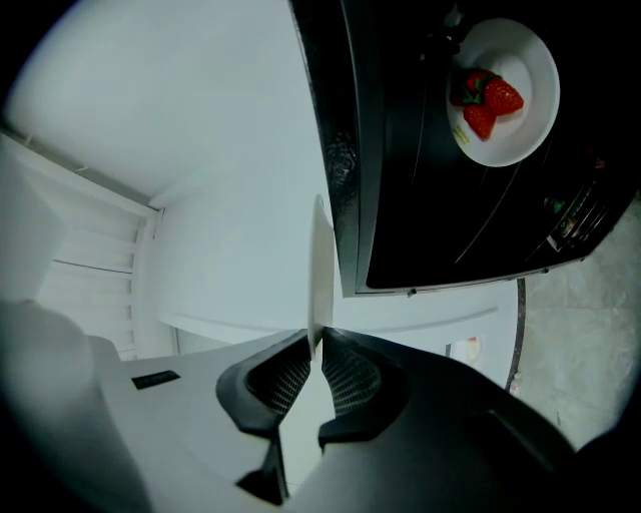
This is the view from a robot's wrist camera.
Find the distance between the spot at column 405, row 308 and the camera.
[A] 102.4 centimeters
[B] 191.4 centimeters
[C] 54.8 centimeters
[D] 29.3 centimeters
C
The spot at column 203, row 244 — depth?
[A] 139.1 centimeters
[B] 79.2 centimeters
B
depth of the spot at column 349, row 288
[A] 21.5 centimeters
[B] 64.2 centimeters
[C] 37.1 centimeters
A
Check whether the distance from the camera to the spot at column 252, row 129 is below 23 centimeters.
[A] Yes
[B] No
B
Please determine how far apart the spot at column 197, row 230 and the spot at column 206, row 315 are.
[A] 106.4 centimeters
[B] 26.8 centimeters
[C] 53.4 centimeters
C
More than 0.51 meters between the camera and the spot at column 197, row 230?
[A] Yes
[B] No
A
